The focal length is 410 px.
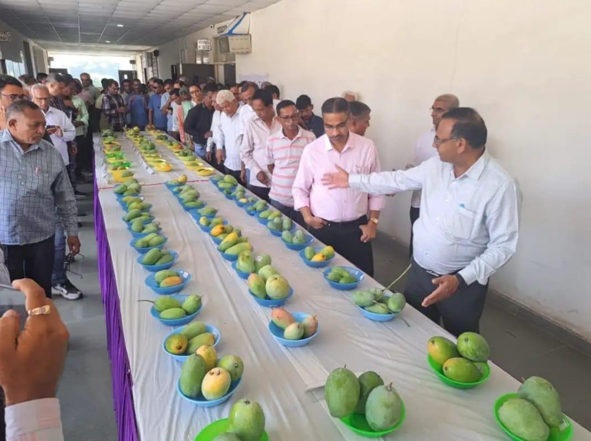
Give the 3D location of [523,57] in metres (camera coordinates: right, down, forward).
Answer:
(1.59, -1.14, 2.87)

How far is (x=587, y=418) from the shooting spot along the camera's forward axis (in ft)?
7.02

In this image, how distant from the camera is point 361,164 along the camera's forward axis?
2.38 metres

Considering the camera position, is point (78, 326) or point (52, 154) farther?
point (78, 326)

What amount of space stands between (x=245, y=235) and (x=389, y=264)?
2117mm

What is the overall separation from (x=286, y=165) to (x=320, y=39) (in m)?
3.29

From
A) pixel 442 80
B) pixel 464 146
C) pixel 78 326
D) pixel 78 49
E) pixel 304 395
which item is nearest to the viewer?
pixel 304 395

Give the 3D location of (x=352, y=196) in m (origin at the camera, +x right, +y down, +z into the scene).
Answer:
(0.33, -0.14, 2.38)

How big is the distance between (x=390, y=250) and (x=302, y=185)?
2.26m

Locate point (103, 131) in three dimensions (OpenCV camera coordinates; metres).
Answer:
(-2.81, -1.30, 6.04)

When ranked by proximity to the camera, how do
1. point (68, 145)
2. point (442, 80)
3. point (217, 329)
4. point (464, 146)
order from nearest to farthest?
point (217, 329) → point (464, 146) → point (442, 80) → point (68, 145)

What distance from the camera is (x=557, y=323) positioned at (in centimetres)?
289

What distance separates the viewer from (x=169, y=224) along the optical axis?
2533 millimetres

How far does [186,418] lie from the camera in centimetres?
107

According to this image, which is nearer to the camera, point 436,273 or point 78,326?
point 436,273

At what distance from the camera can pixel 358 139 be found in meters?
2.38

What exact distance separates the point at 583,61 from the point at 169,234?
2703mm

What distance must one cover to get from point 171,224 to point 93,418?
1.10 metres

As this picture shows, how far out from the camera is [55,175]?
226 centimetres

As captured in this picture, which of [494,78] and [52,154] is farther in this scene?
[494,78]

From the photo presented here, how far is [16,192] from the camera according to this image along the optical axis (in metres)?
2.13

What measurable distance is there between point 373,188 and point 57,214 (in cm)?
185

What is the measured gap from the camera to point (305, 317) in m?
1.43
